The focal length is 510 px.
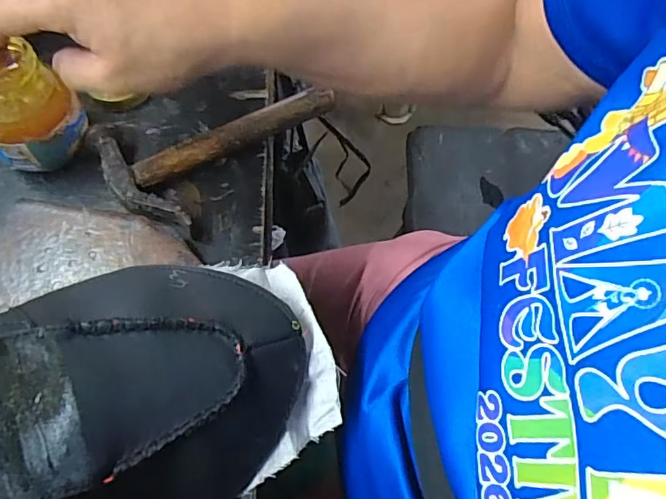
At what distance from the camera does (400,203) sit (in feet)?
3.991

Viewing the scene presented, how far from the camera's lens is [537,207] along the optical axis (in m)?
0.228

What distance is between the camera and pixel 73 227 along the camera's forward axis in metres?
0.348

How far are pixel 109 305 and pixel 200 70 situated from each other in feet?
0.481

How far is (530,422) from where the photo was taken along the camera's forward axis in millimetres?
205

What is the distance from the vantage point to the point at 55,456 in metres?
0.221

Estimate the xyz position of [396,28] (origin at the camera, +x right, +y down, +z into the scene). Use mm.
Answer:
(37, -130, 304)

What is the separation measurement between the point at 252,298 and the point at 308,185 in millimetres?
507

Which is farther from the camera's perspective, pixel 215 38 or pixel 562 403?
pixel 215 38

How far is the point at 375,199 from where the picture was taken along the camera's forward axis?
120.2 centimetres

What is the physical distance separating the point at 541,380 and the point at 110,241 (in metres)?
0.278

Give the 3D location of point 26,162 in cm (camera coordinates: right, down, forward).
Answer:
(-22.3, -6.3, 36.0)

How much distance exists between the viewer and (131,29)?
0.827 feet

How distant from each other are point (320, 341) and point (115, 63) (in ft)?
0.668

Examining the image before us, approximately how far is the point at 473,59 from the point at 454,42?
0.059 feet

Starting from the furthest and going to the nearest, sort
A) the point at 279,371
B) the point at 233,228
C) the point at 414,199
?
the point at 414,199
the point at 233,228
the point at 279,371

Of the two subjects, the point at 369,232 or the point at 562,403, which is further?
the point at 369,232

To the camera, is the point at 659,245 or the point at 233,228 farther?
the point at 233,228

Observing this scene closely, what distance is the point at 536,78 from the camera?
1.061ft

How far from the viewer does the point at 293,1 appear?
28.2 centimetres

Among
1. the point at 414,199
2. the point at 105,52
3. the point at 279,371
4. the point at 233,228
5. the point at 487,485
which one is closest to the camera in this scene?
the point at 487,485

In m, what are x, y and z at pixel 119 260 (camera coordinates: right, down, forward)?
(-0.143, 0.008, 0.335)

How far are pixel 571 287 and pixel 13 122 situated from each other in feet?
1.138
